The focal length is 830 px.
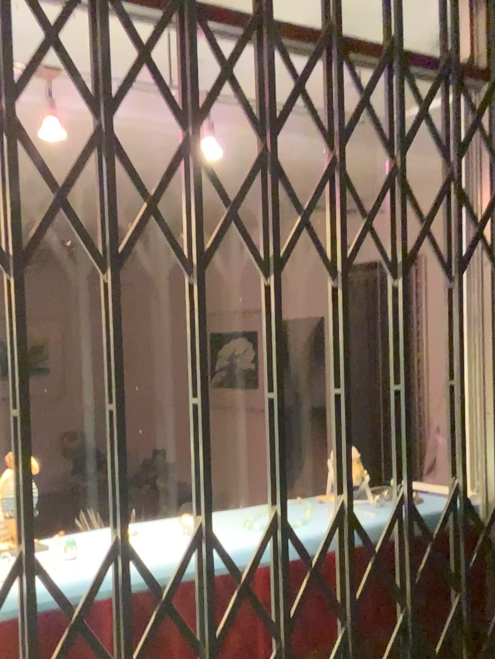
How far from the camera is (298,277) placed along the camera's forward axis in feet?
12.5

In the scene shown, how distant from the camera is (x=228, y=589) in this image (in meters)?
1.42

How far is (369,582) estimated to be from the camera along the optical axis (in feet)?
5.36

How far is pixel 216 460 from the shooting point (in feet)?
13.6

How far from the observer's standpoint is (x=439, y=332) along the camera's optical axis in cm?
298

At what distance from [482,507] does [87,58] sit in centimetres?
122

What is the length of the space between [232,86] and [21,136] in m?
0.44

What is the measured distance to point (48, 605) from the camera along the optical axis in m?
1.26

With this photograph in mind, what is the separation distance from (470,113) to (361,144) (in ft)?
2.57

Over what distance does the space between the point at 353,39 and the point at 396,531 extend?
1.05 m

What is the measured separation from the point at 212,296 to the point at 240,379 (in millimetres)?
437

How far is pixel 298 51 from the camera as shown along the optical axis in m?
1.80

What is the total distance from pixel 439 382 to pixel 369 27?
145 centimetres

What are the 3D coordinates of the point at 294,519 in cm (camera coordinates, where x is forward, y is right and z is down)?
(168, 10, 39)

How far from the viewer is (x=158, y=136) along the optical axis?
2.38 m

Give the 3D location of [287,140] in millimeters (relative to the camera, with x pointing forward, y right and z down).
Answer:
(2608, 121, -579)

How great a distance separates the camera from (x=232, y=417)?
4.19m

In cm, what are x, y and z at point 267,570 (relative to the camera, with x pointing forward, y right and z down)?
(149, 4, 44)
